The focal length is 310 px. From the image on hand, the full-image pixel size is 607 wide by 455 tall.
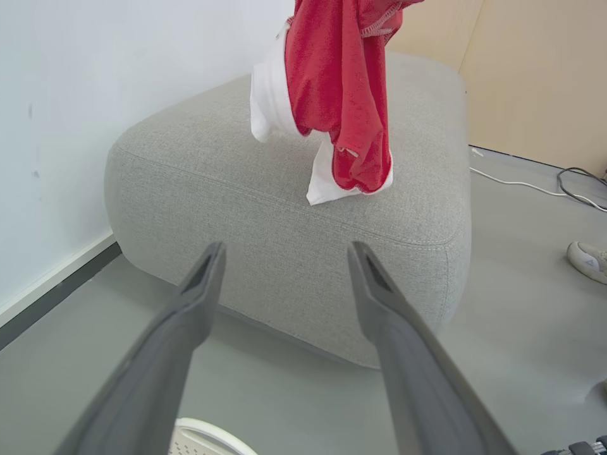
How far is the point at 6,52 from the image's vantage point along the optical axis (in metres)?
0.378

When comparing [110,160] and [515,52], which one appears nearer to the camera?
[110,160]

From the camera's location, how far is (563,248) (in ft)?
2.893

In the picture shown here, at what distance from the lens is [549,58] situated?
1.110m

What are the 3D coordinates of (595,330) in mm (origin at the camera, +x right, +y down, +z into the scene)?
(646, 227, 660)

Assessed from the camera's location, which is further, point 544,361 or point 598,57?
point 598,57

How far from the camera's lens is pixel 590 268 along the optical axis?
2.606ft

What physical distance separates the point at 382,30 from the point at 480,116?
1.249 m

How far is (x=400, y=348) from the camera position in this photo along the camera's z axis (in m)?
0.084

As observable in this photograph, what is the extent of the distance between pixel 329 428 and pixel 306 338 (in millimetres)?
160

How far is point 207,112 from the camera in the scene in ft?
1.597

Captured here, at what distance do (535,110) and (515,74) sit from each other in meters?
0.162

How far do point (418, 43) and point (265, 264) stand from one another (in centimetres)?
123.5

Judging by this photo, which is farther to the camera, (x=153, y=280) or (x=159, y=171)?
(x=153, y=280)

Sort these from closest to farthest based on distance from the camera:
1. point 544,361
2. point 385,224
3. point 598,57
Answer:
point 385,224 → point 544,361 → point 598,57

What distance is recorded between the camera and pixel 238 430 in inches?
17.48

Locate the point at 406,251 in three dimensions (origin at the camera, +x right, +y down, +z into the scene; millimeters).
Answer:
(119, 28, 357)

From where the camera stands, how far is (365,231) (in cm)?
36.3

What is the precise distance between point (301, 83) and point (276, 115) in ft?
0.134

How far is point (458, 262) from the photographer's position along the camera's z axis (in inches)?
14.78

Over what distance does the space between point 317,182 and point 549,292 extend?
717 millimetres

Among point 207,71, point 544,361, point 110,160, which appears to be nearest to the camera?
point 110,160

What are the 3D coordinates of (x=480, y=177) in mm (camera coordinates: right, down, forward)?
(666, -188, 1177)
